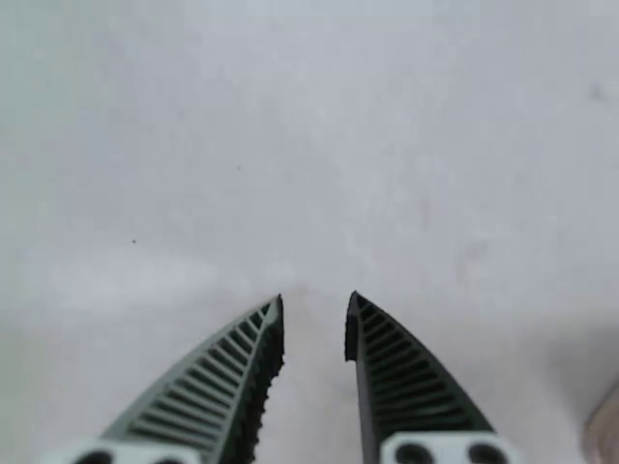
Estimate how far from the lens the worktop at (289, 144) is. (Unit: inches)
5.1 inches
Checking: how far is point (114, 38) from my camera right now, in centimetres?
12.1 centimetres
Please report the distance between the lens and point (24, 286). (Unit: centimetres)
13.2 centimetres
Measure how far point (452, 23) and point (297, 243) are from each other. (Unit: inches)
3.0 inches
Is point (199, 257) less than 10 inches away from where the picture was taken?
yes
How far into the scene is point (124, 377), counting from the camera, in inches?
5.5 inches
